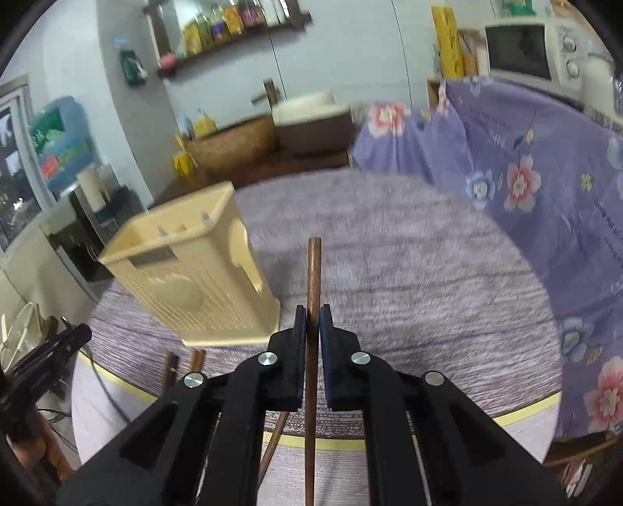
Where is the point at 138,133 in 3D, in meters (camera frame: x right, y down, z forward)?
(-0.736, -0.500, 0.725)

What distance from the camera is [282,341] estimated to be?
8.8 centimetres

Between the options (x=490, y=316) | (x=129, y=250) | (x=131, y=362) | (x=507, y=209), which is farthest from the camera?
(x=507, y=209)

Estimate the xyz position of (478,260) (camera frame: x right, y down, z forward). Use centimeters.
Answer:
(21.1, 1.2, 25.0)

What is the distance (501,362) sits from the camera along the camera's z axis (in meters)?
0.152

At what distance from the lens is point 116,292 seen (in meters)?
0.377

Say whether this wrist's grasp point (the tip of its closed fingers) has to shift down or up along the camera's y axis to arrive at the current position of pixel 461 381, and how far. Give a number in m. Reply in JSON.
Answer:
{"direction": "down", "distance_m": 0.077}

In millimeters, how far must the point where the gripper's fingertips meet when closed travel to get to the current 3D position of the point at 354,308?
135

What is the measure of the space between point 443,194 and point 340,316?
0.292 meters

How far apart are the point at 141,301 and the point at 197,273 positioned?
10.2 centimetres

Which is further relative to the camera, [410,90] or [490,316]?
[410,90]

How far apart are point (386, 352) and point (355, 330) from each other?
42 mm

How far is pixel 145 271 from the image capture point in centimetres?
16.9

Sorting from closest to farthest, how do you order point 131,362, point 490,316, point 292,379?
point 292,379, point 490,316, point 131,362

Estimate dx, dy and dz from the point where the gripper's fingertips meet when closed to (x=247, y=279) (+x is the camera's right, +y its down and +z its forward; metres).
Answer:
(-0.057, -0.012, 0.072)

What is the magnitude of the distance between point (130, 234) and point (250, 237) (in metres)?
0.223

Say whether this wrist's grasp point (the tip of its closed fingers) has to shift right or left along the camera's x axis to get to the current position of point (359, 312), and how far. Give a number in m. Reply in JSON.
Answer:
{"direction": "right", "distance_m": 0.050}

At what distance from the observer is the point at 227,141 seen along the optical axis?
684 mm

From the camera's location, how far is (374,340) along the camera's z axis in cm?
21.9

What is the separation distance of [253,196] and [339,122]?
12.97 inches

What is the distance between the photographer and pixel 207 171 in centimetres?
81.9

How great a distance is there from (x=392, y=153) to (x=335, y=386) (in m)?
0.686

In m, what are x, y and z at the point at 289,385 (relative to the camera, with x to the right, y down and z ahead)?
(-0.007, 0.041, 0.064)

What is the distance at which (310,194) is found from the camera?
479mm

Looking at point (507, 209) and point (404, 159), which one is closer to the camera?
point (507, 209)

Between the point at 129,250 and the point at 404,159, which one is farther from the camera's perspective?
the point at 404,159

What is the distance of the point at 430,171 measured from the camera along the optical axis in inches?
23.93
